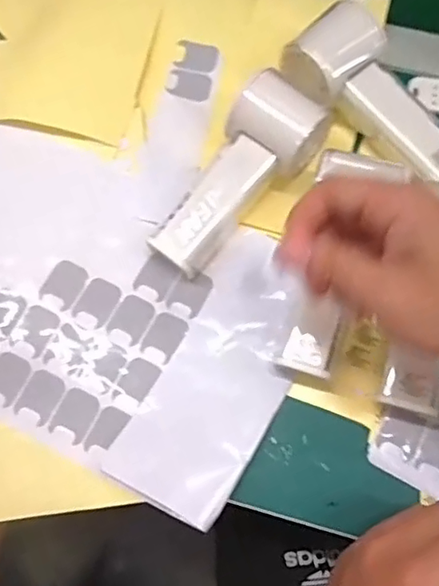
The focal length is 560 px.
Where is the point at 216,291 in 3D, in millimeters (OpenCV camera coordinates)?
(-2, -1, 398)

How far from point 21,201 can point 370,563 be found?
0.33 m

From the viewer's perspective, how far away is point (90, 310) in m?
0.39

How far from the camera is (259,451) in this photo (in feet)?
1.17

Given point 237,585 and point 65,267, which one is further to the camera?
point 237,585

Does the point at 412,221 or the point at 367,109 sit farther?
the point at 367,109

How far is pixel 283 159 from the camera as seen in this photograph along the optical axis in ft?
1.28

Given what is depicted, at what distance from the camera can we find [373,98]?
0.40m

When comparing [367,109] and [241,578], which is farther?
[241,578]

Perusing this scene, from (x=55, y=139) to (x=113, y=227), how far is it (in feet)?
0.27

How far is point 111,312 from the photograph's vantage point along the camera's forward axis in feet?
1.28

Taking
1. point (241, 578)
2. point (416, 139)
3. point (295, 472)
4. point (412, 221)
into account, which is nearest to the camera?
point (412, 221)

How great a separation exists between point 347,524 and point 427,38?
37.3 centimetres

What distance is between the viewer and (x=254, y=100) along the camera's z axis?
385 mm

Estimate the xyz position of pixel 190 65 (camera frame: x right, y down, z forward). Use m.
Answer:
(-0.023, -0.178, 0.452)

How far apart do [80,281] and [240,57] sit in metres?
0.22

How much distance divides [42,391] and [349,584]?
8.73 inches

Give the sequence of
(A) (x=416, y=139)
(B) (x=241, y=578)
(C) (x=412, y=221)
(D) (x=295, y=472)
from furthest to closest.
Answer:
1. (B) (x=241, y=578)
2. (A) (x=416, y=139)
3. (D) (x=295, y=472)
4. (C) (x=412, y=221)

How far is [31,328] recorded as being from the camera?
38.3 centimetres

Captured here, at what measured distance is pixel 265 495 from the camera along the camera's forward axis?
34.7 cm

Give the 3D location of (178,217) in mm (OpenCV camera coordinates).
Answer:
(-28, -51, 385)

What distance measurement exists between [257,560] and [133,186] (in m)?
0.34

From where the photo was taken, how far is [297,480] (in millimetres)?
353
